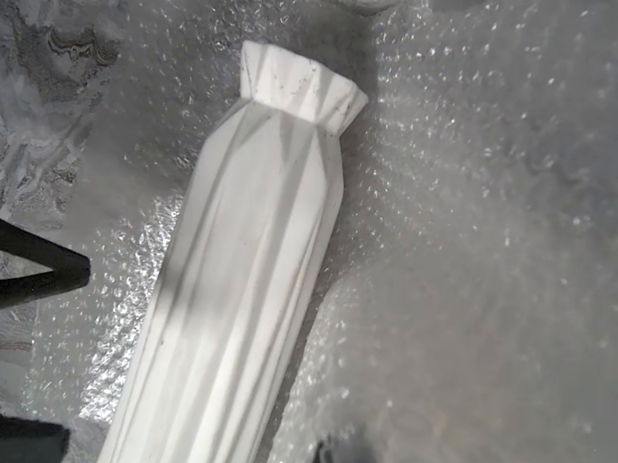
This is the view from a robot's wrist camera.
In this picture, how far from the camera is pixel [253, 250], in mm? approximately 204 millimetres
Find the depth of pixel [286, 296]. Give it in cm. approximately 20.8 centimetres
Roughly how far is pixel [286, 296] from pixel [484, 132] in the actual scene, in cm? approximately 13.6 centimetres
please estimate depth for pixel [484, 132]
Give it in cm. approximately 22.8 centimetres
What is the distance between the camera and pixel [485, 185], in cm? approximately 22.6 centimetres
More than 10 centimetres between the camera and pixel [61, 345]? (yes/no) yes
